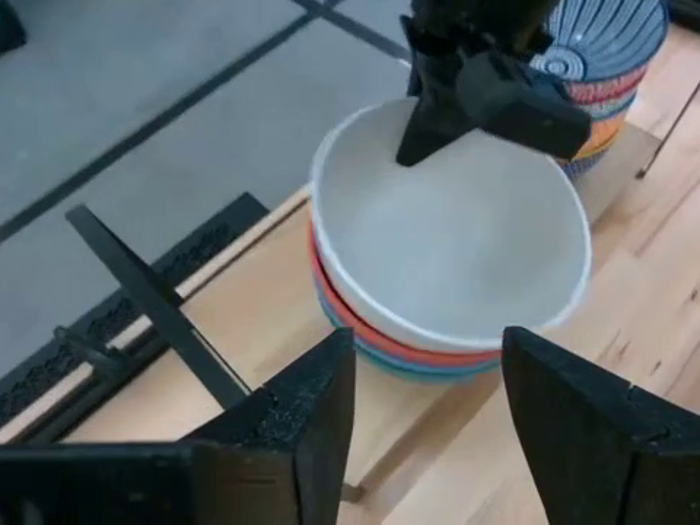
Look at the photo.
Along the camera's depth axis, how much farther is point (38, 101) than the white bowl located at (448, 234)? (in mm)
Answer: Point (38, 101) sits 1573 mm further back.
Along the camera's depth axis, how much farther is point (149, 72) than point (346, 187)? (in mm)
Answer: Point (149, 72) sits 1603 mm further back.
Along the camera's depth axis, how much farther is point (155, 48) than point (436, 446)? (in mm)
Answer: Point (155, 48) sits 1616 mm further back.
Along the camera's depth axis, how much farther is point (31, 48) than point (626, 85)? (in mm)
Answer: Point (31, 48) sits 1763 mm further back.
How much distance lies between the white bowl located at (448, 234) and point (436, 446), point to point? (in mm)
Answer: Close to 165 mm.
Estimate the distance that separates point (38, 101) and point (31, 48). (in mm)
Answer: Best guess: 356 mm.
